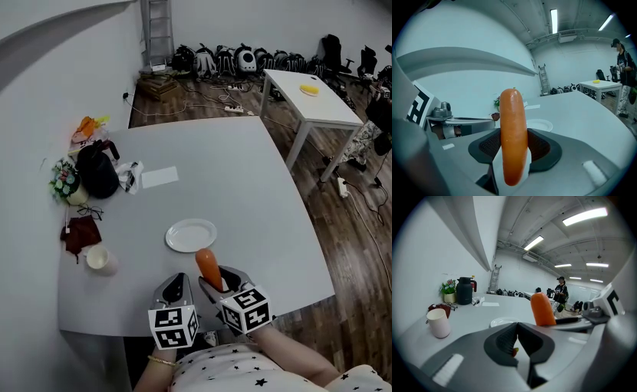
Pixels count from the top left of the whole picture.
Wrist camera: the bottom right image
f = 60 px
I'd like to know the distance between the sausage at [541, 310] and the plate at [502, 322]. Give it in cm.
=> 25.5 cm
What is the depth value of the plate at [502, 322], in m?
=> 0.299 m
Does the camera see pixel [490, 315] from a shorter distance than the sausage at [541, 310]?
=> Nope
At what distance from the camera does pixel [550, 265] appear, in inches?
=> 166.2 in
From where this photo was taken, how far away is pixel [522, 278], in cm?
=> 396.8 cm
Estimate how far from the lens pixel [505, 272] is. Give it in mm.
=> 3550 mm
